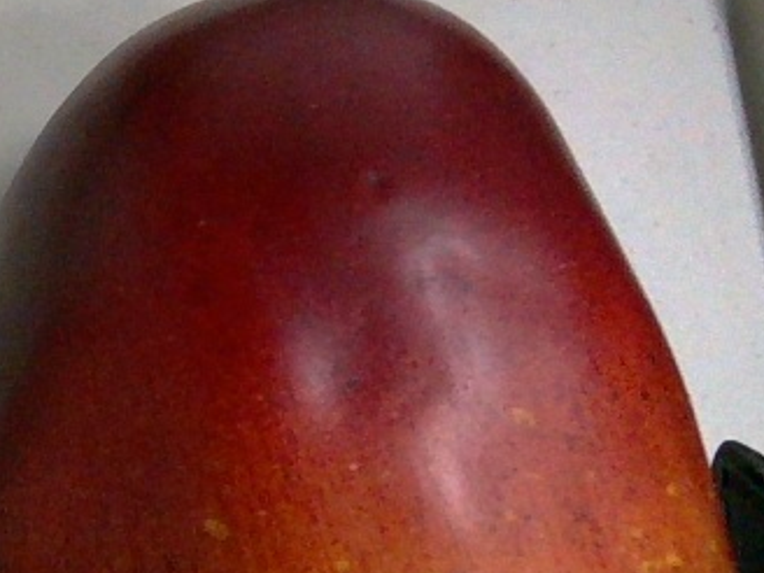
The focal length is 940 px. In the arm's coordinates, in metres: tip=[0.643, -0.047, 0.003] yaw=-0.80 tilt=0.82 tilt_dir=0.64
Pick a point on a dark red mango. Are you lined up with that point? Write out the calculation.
Dark red mango: pixel (359, 441)
Going straight down, the gripper lands at: (325, 485)
Gap right in the picture ≈ -0.005 m (measured parallel to the ground, though from here the point appears right of the landing spot)
Gap up in the picture ≈ 0.001 m
Picture right, in the arm's axes = (cos(yaw), sin(yaw)) = (cos(-0.80), sin(-0.80)) = (0.697, -0.717)
Picture up, in the arm's axes = (-sin(yaw), cos(yaw)) = (0.717, 0.697)
Move = gap right · picture right + gap up · picture up = -0.005 · (0.697, -0.717) + 0.001 · (0.717, 0.697) = (-0.003, 0.004) m
New position = tip + move = (0.643, -0.047) + (-0.003, 0.004) = (0.640, -0.043) m
Distance to move = √((-0.003)² + 0.004²) = 0.005 m
Lined up (within 0.02 m)? 0.005 < 0.02, so yes
